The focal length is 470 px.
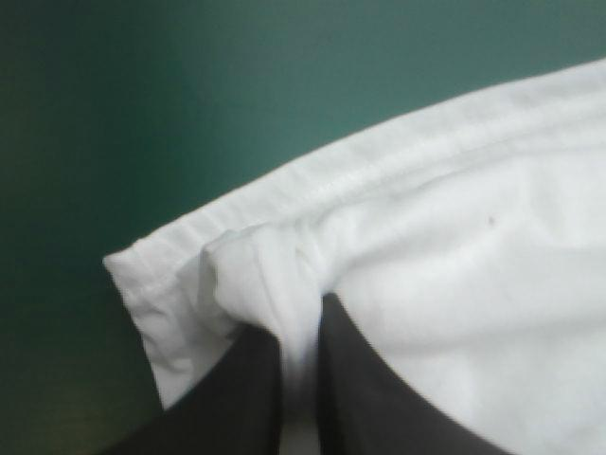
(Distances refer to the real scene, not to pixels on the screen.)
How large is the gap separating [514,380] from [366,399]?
82 mm

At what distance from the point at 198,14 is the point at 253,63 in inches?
1.06

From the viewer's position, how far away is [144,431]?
6.3cm

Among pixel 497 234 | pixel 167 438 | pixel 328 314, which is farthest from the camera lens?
pixel 497 234

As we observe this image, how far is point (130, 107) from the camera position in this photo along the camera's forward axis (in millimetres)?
157

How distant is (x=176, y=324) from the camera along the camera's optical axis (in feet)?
0.442

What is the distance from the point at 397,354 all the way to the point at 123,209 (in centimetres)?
9.5

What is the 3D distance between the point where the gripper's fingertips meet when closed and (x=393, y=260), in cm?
3.4

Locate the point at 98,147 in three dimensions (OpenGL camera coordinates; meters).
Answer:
(-0.065, 0.019, -0.154)

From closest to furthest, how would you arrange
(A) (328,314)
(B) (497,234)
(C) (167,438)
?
(C) (167,438)
(A) (328,314)
(B) (497,234)

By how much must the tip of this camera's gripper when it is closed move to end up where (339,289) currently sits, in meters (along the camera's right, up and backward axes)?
(0.010, 0.008, -0.010)

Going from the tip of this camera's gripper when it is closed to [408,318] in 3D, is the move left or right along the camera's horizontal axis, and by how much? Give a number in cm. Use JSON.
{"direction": "right", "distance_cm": 2.9}

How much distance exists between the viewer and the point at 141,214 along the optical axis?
0.494 feet

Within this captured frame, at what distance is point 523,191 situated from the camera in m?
0.147

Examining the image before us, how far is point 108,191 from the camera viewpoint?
0.496ft

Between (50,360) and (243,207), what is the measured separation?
0.245ft

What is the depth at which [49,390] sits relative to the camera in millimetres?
142

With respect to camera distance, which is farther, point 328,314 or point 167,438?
point 328,314

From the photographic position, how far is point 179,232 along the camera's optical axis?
0.141 meters

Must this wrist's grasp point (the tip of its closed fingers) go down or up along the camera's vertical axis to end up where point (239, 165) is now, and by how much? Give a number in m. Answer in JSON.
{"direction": "up", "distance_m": 0.044}

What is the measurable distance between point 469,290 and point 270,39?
0.106 metres

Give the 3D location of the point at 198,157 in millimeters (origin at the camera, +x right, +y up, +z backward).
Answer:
(-33, 15, -154)

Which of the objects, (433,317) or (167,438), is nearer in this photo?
(167,438)

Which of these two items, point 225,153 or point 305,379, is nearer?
point 305,379

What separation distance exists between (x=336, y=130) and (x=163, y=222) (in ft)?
0.211

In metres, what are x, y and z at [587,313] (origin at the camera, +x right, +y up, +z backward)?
(0.085, -0.032, -0.139)

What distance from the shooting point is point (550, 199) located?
14.8 cm
